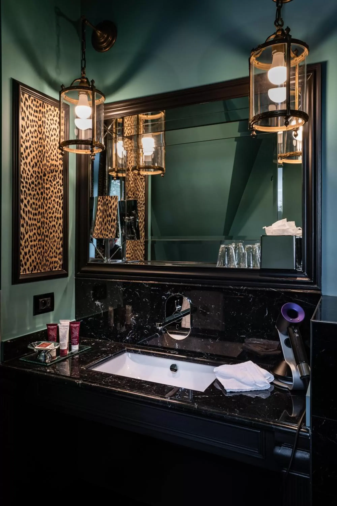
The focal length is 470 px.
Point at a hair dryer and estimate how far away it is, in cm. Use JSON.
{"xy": [292, 349], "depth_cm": 142.7}
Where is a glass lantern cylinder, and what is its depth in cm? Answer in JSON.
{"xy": [278, 83], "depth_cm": 141.0}
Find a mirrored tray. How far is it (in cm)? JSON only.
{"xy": [54, 359], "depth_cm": 168.6}
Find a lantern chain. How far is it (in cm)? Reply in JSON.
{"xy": [83, 48], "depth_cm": 180.4}
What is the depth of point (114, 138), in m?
1.92
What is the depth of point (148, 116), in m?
1.84
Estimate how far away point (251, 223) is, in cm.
164.3
